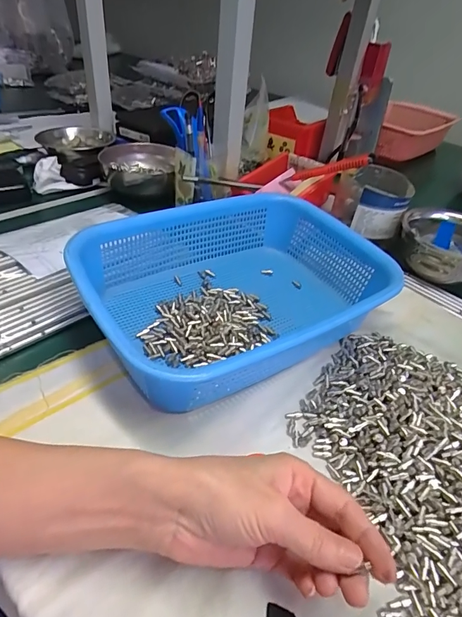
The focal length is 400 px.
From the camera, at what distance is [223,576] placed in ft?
0.767

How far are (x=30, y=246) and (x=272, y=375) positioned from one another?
30.2 centimetres

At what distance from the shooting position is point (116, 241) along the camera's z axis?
0.388 metres

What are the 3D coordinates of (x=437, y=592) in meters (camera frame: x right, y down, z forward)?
(0.121, 0.166, 0.234)

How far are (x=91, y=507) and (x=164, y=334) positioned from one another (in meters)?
0.182

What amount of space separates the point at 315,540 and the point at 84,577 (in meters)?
0.134

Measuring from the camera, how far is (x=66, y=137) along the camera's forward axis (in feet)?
2.281

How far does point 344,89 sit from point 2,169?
582mm

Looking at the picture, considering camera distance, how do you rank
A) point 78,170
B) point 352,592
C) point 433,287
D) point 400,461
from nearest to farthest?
point 352,592
point 400,461
point 433,287
point 78,170

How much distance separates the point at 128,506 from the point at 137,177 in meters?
0.474

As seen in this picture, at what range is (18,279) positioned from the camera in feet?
1.308

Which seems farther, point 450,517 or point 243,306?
point 243,306

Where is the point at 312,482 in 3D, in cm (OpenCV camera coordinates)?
(4.6, 9.9, 22.7)

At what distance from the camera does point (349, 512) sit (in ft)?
0.706

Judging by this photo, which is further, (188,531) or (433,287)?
(433,287)

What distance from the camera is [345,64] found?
2.241ft

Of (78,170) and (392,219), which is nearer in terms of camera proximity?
(392,219)

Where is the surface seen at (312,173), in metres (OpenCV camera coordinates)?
(0.112, -0.183, 0.545)

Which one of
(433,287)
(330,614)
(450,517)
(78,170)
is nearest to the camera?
(330,614)

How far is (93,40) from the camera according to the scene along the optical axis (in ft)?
2.144

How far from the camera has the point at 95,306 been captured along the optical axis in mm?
292

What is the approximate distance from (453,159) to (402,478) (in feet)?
2.795

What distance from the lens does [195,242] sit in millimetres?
449
